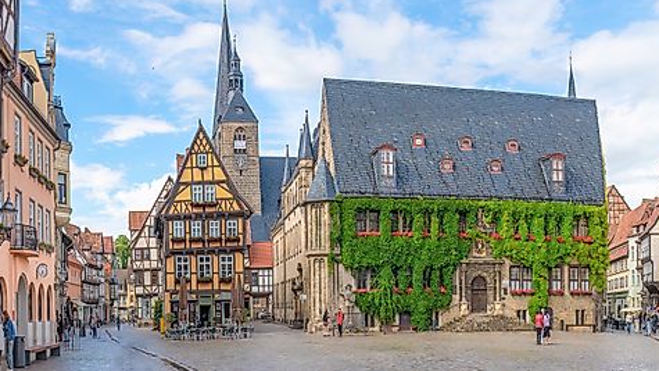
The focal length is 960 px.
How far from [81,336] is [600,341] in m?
31.6

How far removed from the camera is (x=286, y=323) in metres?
78.3

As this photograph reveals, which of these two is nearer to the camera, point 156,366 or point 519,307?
point 156,366

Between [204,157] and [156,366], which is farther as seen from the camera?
[204,157]

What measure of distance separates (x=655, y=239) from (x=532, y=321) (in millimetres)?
23958

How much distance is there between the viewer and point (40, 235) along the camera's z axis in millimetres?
33837

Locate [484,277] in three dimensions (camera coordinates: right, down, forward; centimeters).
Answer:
(999, 592, 6214)

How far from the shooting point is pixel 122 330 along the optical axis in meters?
76.5

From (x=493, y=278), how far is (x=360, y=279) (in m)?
9.12

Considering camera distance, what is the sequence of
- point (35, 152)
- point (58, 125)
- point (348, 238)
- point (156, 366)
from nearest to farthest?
point (156, 366) → point (35, 152) → point (58, 125) → point (348, 238)

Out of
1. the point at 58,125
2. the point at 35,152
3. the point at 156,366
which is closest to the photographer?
the point at 156,366

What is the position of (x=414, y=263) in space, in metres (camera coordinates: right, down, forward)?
(5.25, 4.84, 59.79)

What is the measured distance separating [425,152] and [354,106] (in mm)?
5664

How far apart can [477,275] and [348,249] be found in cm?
916

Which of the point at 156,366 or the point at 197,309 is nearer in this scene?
the point at 156,366

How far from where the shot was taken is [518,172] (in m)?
65.5

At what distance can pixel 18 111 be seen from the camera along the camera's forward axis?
29.5 m

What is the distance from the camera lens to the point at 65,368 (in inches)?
1034

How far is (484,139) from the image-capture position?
6627cm

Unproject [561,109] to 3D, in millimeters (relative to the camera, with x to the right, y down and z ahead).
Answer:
(16764, -5492, 70805)

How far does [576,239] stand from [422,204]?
11.4 m

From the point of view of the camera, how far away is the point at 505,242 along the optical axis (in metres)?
62.6

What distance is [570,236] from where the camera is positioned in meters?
64.4
